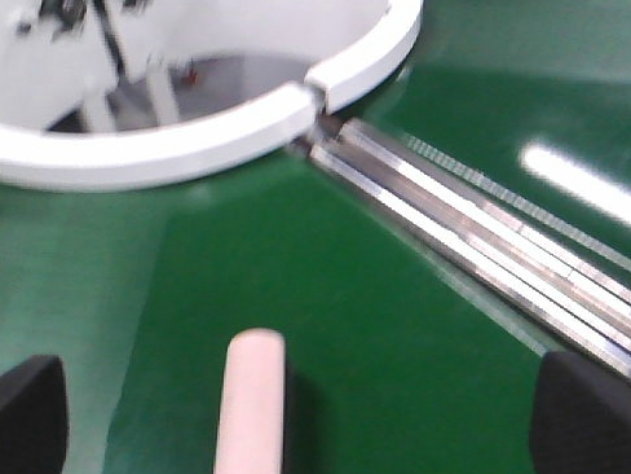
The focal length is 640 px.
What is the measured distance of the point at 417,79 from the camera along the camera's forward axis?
2.376 feet

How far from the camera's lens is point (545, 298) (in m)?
0.50

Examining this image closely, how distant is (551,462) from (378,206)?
0.47 m

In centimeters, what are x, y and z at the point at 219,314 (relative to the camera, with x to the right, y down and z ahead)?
(-7.6, 6.1, 50.3)

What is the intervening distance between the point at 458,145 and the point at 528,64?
0.567ft

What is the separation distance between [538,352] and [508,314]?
38 millimetres

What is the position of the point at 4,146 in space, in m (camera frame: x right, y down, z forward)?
(-0.293, -0.085, 0.602)

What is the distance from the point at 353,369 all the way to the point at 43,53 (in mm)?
734

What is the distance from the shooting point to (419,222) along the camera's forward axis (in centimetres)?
56.5

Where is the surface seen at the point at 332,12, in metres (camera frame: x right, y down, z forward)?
(0.026, -0.342, 0.982)

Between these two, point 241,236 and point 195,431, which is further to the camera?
point 241,236

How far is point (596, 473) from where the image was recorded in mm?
100

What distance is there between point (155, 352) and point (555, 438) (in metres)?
0.41

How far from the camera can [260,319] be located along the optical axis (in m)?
0.50

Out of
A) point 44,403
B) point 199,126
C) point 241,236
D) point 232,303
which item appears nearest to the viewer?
point 44,403

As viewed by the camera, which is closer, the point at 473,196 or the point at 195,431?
the point at 195,431

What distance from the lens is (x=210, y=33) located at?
1.09 m

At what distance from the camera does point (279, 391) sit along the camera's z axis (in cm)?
39.5

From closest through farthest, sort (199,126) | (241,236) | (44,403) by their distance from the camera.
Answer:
1. (44,403)
2. (241,236)
3. (199,126)

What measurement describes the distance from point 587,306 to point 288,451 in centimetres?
25.1

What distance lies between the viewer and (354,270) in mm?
529

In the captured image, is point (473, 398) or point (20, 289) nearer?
point (473, 398)

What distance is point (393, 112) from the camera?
2.245 ft
